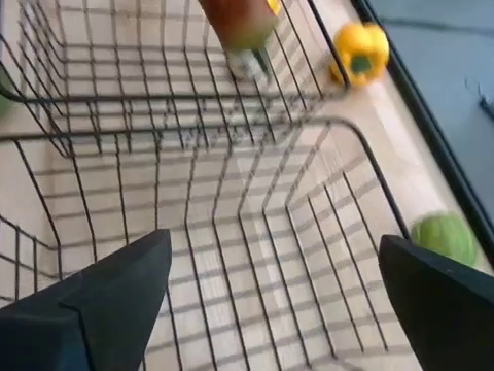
**gripper aperture needed for the pepper at (x=361, y=40)?**
6.7 centimetres

**i need the depth for the pepper at (x=361, y=40)**
45.0 centimetres

